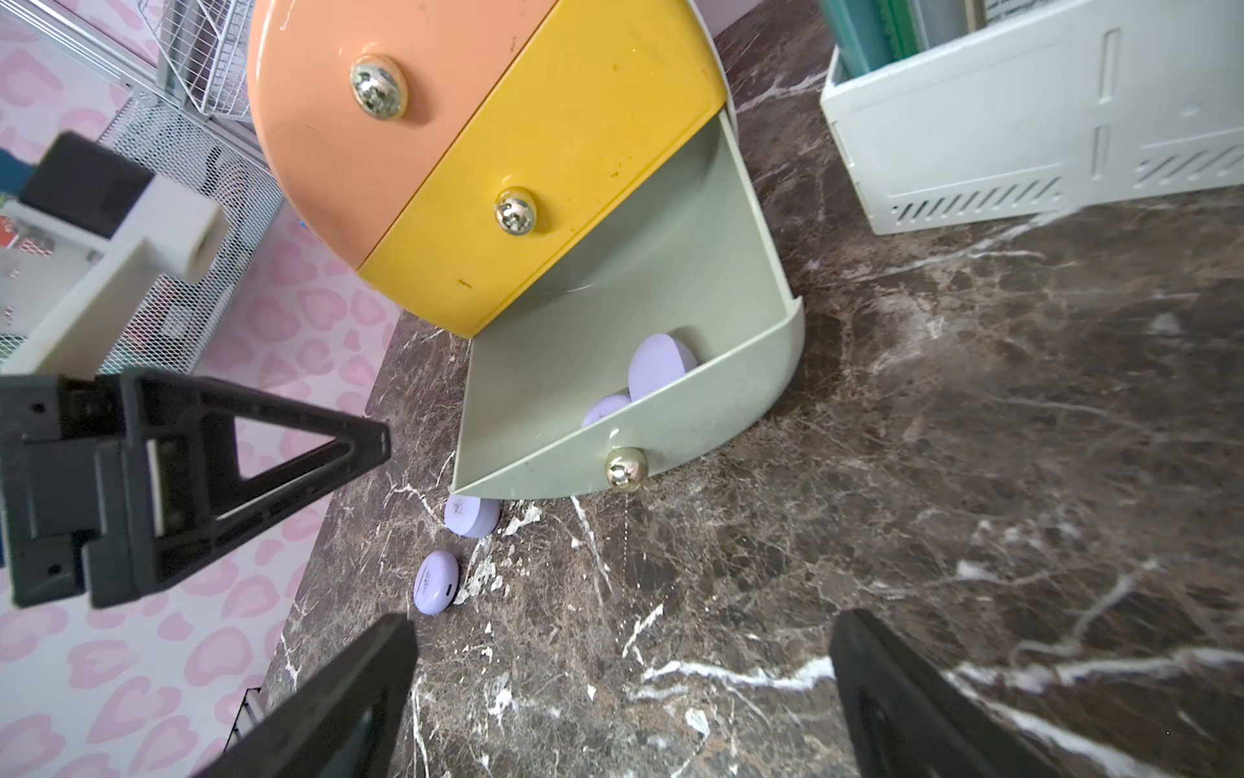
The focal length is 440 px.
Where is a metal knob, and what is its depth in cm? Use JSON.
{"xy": [378, 82], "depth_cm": 18.0}
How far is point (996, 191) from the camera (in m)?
0.190
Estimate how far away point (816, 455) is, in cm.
22.0
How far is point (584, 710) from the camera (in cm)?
25.6
